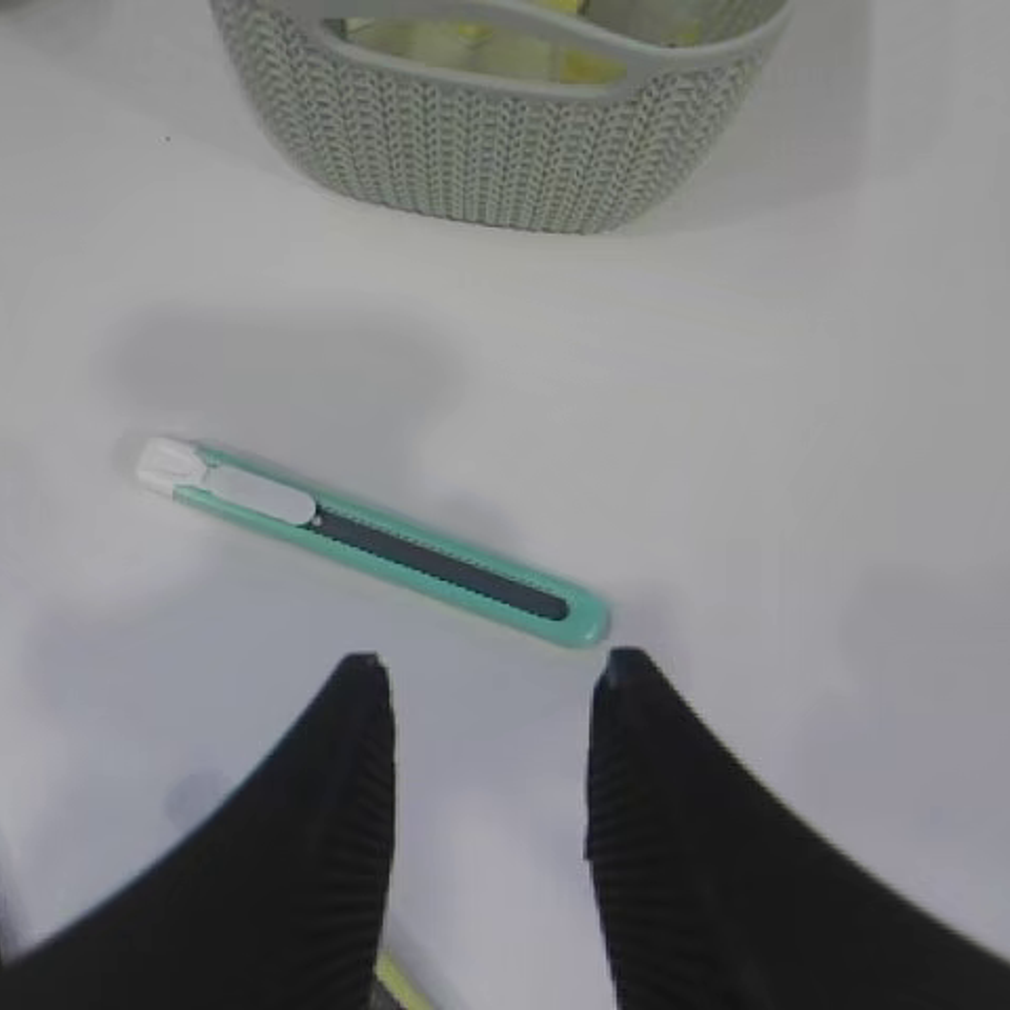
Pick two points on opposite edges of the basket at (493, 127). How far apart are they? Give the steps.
Real size ≈ 12.6 cm
Edge pixels: (259, 117), (731, 117)
Apparent size = 731 − 259 = 472 px
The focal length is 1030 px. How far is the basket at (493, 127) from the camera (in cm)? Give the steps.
Distance = focal length × real size / apparent size = 1030 × 12.6 / 472 = 27.5 cm
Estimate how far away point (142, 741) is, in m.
0.26
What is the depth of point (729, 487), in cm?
28.8
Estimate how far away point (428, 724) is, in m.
0.26
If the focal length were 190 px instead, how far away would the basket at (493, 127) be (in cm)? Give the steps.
Distance = focal length × real size / apparent size = 190 × 12.6 / 472 = 5.1 cm
